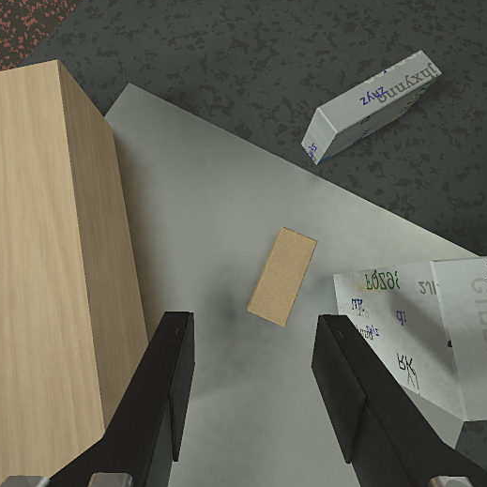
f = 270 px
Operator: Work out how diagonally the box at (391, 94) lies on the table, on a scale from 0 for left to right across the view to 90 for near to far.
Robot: roughly 31 deg
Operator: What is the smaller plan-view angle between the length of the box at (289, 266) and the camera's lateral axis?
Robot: roughly 67 deg
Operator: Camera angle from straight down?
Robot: roughly 10 deg
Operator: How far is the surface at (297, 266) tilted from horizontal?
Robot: roughly 0 deg
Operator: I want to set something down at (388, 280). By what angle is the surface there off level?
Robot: roughly 90 deg
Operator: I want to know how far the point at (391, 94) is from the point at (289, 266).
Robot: roughly 5.3 inches
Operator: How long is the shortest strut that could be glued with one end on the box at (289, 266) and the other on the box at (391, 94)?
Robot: roughly 2.6 inches
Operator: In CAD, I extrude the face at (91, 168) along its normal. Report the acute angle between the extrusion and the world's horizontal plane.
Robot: roughly 0 deg
